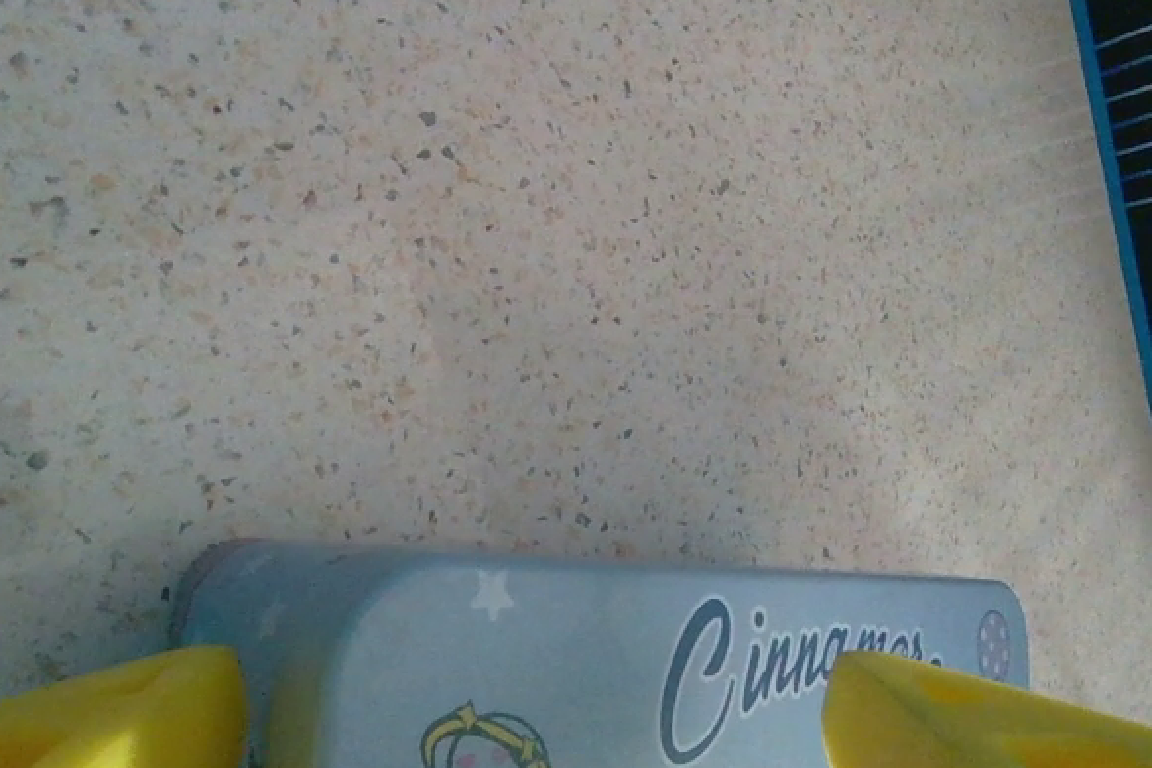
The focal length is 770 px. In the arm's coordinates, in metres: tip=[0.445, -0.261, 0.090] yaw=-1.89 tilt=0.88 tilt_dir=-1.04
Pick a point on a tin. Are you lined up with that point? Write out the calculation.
Tin: pixel (640, 646)
Going straight down, the gripper lands at: (532, 688)
Error right in the picture: about 0.018 m
Error up in the picture: about 0.004 m
Picture right, in the arm's axes = (cos(yaw), sin(yaw)) = (cos(-1.89), sin(-1.89)) = (-0.314, -0.949)
Picture up, in the arm's axes = (-sin(yaw), cos(yaw)) = (0.949, -0.314)
Move = error right * picture right + error up * picture up = 0.018 * (-0.314, -0.949) + 0.004 * (0.949, -0.314) = (-0.002, -0.018) m
New position = tip + move = (0.445, -0.261) + (-0.002, -0.018) = (0.443, -0.279) m
Distance to move = sqrt((-0.002)^2 + (-0.018)^2) = 0.018 m
Lined up (within 0.02 m)? 0.018 < 0.02, so yes
